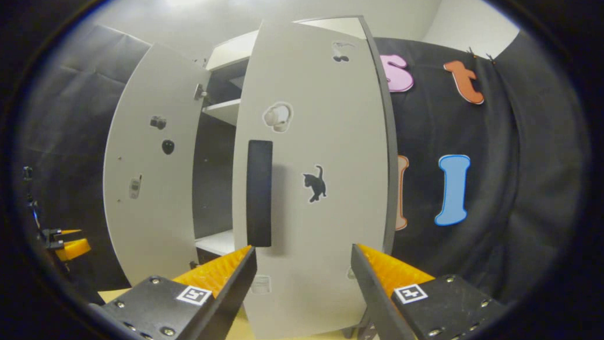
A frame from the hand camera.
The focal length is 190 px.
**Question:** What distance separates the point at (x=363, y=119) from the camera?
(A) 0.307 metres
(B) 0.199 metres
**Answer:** (A) 0.307 metres

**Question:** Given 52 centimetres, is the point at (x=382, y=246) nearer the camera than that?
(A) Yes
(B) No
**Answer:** (A) Yes

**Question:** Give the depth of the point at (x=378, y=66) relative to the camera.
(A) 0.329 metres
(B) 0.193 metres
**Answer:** (A) 0.329 metres

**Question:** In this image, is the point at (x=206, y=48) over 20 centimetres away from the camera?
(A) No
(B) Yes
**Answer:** (B) Yes

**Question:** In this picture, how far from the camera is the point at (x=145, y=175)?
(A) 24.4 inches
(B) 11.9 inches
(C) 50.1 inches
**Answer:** (B) 11.9 inches

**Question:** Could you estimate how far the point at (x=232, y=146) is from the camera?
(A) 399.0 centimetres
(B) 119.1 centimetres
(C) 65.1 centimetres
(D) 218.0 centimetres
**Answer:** (C) 65.1 centimetres

